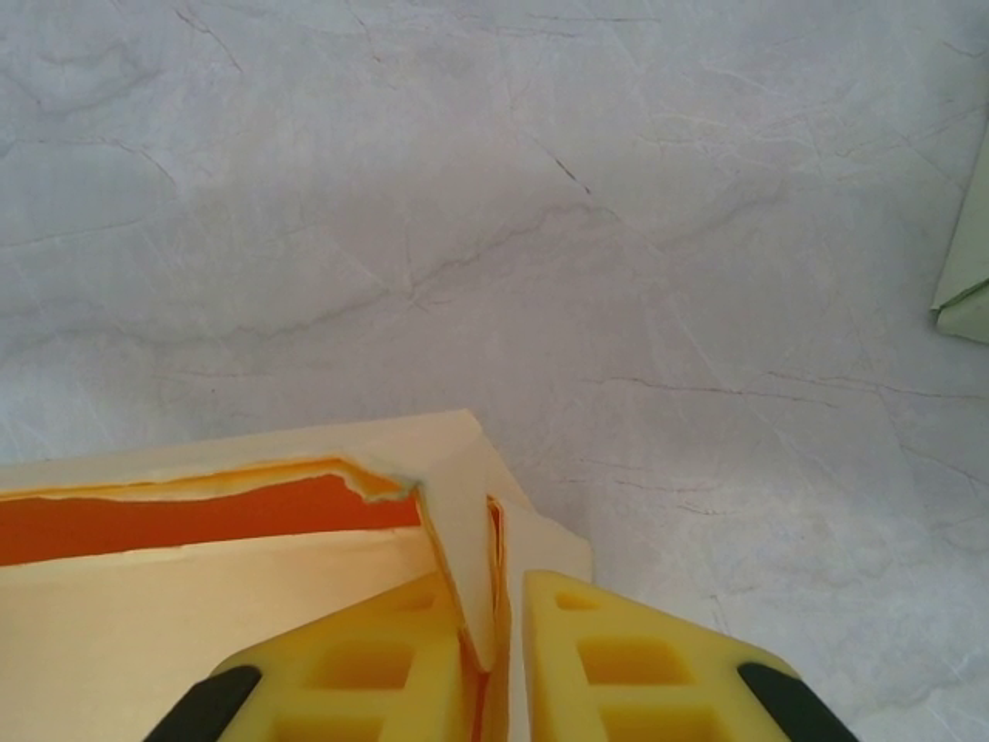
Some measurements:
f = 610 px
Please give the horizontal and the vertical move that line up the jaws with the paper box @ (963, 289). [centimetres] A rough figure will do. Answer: right: 12 centimeters / up: 2 centimeters
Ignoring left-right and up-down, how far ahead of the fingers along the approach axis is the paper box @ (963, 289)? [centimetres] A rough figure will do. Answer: 8 centimeters
